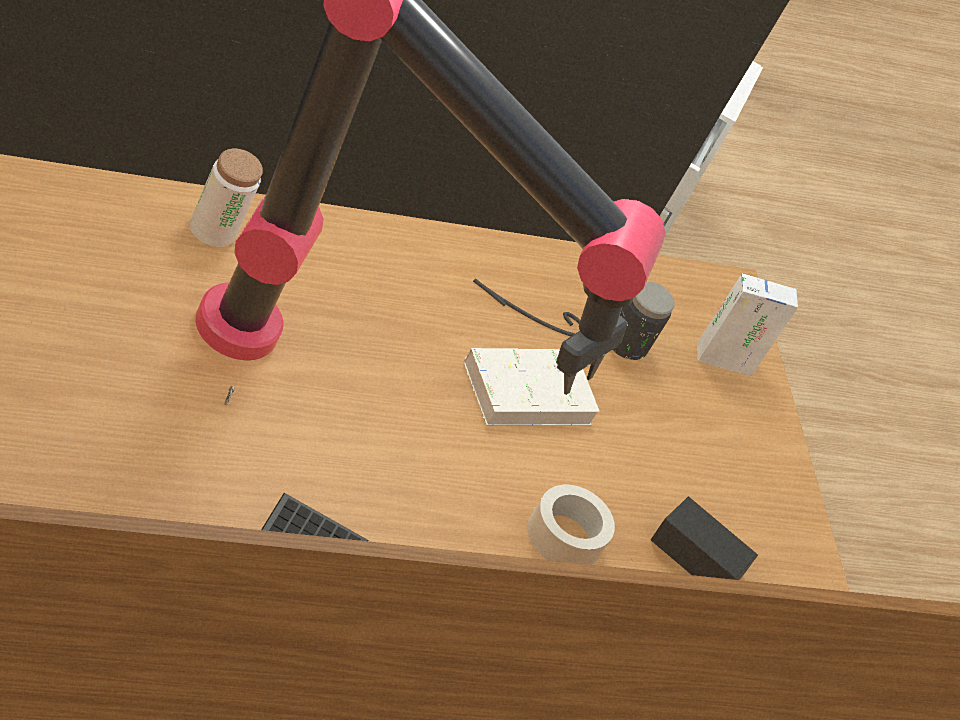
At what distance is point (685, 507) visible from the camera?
12.627ft

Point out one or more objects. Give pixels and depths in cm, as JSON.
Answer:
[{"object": "book", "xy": [527, 388], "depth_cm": 391.7}, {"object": "jar", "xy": [226, 197], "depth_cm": 383.8}]

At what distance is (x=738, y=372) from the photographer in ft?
13.631

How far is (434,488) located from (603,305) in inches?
15.62

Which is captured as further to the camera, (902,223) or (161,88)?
(902,223)

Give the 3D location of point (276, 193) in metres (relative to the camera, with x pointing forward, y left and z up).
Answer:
(3.608, 0.269, 0.220)

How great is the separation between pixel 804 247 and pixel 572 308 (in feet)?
6.110

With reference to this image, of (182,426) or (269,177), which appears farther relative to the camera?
(269,177)

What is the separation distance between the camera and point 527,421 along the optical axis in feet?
12.824

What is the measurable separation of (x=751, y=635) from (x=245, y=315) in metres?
0.936

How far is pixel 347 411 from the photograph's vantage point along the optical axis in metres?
3.801

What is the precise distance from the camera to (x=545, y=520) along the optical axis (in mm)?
3738

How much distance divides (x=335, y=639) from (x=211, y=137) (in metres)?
1.519

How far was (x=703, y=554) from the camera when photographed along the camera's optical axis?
3.809 metres

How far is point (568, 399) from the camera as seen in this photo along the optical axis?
3.933 meters

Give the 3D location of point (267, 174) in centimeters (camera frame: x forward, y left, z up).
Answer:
(448.2, 34.9, 30.4)

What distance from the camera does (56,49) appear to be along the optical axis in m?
4.199

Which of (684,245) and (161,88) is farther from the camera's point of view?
(684,245)
